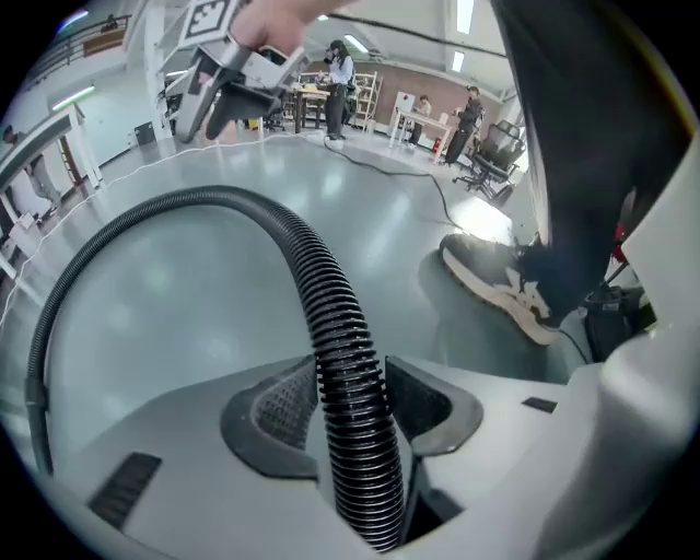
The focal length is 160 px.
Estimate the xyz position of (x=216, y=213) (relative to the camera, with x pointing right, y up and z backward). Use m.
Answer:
(-0.246, 0.118, -0.244)

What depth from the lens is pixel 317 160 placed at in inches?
18.99

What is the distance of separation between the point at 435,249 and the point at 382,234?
113 mm

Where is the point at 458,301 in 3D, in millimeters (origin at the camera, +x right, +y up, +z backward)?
(176, -37, -239)

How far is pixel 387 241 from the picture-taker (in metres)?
0.286

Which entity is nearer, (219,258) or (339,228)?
(219,258)

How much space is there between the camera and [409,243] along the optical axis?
11.61 inches

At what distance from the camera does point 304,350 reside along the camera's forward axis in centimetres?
15.5

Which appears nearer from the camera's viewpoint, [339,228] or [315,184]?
[339,228]

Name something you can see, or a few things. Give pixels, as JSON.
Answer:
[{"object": "ribbed black hose", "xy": [328, 306]}]

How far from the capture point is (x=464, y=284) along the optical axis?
0.263 metres

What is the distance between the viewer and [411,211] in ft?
1.222

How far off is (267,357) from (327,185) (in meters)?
0.380

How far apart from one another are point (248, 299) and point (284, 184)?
301 mm

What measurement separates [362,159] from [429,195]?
31.6 cm

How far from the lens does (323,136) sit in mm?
646

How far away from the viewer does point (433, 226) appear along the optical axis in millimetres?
352
